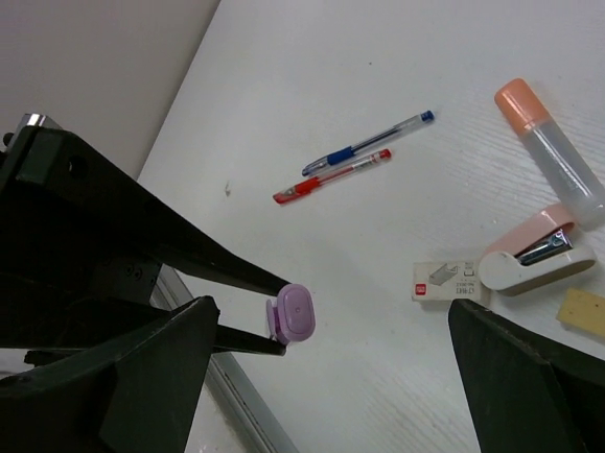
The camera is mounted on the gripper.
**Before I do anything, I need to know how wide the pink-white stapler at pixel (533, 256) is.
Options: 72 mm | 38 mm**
38 mm

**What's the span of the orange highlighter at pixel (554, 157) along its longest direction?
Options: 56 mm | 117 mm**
117 mm

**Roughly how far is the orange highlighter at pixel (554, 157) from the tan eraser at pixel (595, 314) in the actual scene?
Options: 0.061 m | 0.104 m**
0.104 m

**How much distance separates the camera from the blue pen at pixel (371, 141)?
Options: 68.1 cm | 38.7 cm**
38.7 cm

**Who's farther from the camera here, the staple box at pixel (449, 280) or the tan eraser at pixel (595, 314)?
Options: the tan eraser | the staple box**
the staple box

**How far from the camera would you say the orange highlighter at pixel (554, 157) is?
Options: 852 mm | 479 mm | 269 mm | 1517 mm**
269 mm

